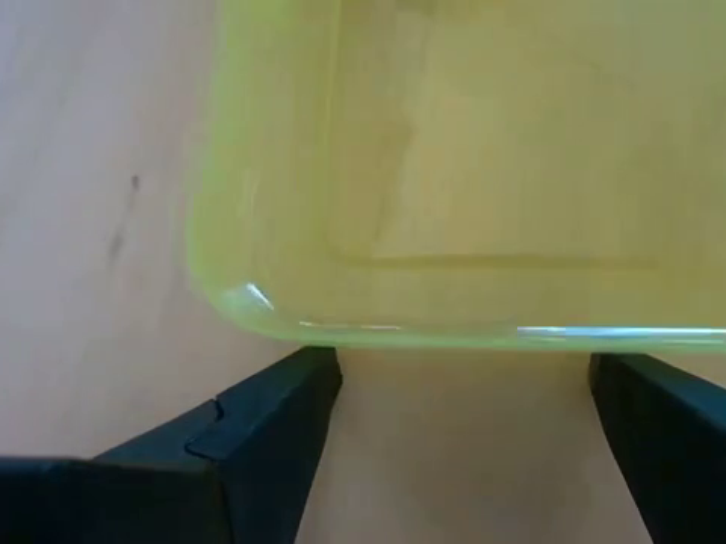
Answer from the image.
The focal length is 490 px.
Need depth of the point at (566, 49) from the camera. Estimated at 0.115 m.
Please tell me the depth of the point at (502, 422) as seen from the camera. The camera is 0.095 m from the point at (502, 422).
Tell me the distance from the viewpoint to the point at (518, 490). Approximately 0.091 m.
what is distance of the point at (82, 242) to the camera Maybe 0.114 m.
depth from camera for the point at (478, 381) Looks like 0.099 m.
Depth to the point at (31, 296), please. I'd estimate 0.111 m.
What depth does the camera see the point at (428, 138) at? Depth: 0.116 m.
